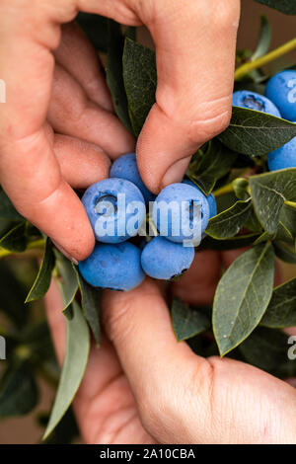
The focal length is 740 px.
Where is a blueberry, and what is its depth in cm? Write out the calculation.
Location: (113, 267)
Endpoints: (78, 268), (140, 266)
Size in pixels = √((140 - 78)² + (268 - 266)²) = 62 px
Physical size ≈ 1.7 cm
Depth = focal length × physical size / size in pixels = 740 × 1.7 / 62 = 20.3 cm
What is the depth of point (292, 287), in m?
0.217
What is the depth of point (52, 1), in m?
0.174
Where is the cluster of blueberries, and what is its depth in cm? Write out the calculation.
Location: (120, 243)
Endpoints: (85, 279), (189, 181)
Size in pixels = √((189 - 85)² + (279 - 181)²) = 143 px
Physical size ≈ 3.8 cm
Depth = focal length × physical size / size in pixels = 740 × 3.8 / 143 = 19.7 cm
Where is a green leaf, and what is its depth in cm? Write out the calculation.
Location: (71, 366)
Endpoints: (45, 438), (80, 308)
Size in pixels = √((80 - 45)² + (438 - 308)²) = 135 px
Physical size ≈ 4.1 cm
Depth = focal length × physical size / size in pixels = 740 × 4.1 / 135 = 22.5 cm
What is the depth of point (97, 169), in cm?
20.7
